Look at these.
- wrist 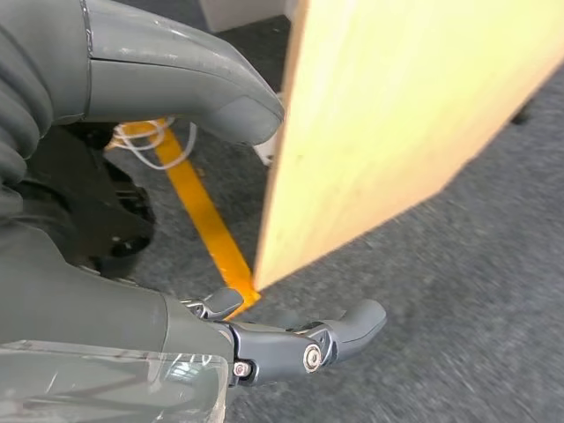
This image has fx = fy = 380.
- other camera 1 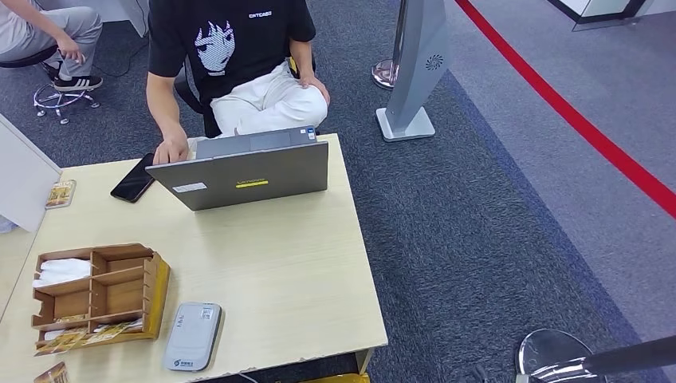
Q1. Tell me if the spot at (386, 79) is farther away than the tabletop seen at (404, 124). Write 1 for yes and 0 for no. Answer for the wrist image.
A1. 0

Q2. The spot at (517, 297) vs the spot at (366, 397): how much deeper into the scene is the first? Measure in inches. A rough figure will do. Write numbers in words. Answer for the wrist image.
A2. Six inches.

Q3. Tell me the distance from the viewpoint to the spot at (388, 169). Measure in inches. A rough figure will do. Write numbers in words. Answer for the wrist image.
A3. Twenty-five inches.

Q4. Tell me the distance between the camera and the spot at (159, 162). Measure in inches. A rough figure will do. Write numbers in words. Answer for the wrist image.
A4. Thirty-seven inches.

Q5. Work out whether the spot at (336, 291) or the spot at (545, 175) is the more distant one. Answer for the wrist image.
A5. The spot at (545, 175).

